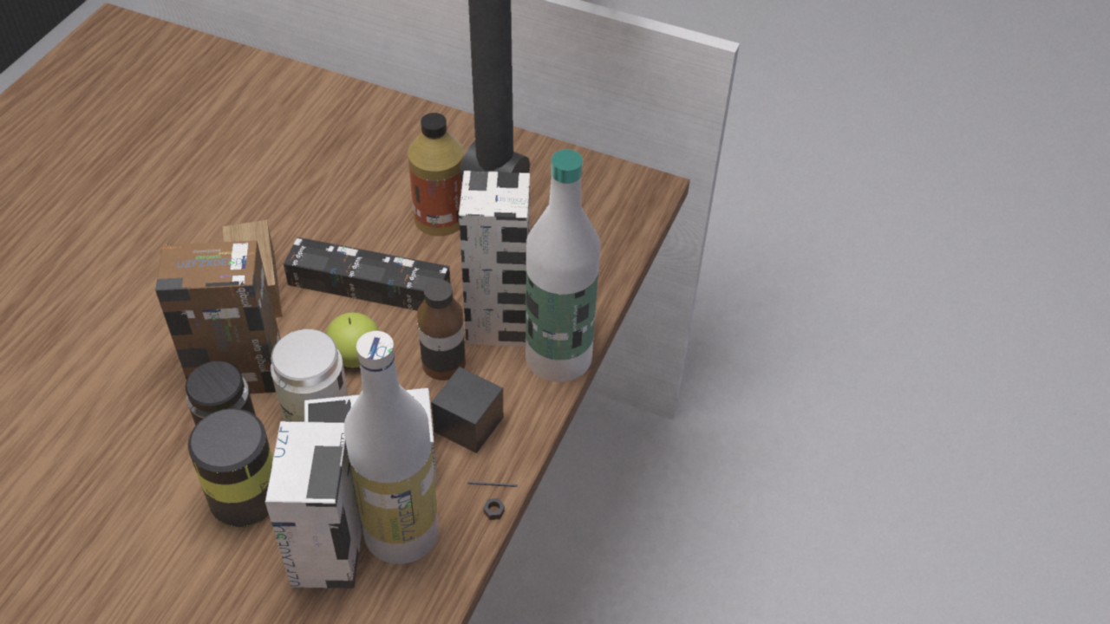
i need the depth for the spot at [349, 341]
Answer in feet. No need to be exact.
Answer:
4 ft
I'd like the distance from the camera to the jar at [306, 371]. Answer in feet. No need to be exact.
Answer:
4 ft
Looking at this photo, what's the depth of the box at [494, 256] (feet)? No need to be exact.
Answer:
4 ft
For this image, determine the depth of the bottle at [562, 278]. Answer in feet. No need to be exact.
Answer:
4 ft
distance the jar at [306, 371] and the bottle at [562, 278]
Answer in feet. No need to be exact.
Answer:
1 ft
